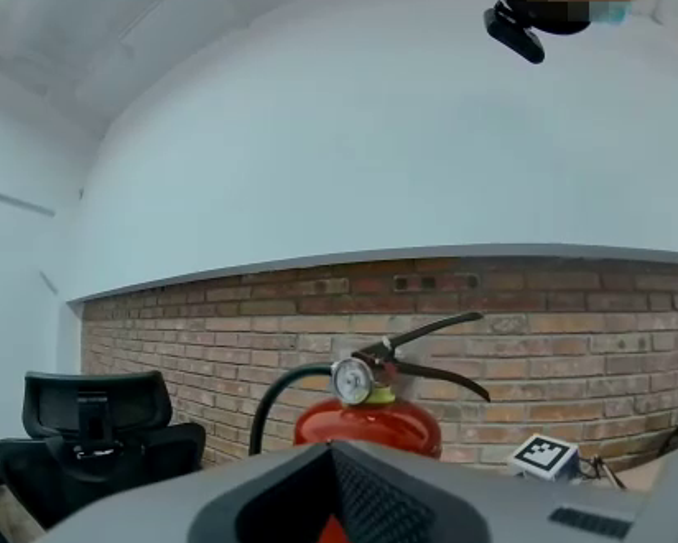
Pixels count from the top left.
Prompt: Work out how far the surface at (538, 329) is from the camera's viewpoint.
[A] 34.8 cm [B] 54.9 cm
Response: [B]

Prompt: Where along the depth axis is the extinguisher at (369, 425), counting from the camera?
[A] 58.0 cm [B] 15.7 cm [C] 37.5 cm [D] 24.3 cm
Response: [B]

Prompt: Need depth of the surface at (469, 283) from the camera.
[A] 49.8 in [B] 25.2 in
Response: [B]

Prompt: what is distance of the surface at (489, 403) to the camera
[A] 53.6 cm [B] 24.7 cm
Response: [A]

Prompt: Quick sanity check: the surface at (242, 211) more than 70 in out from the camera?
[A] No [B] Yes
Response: [A]

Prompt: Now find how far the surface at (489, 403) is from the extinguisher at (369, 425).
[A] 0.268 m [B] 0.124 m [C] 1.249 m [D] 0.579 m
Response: [D]

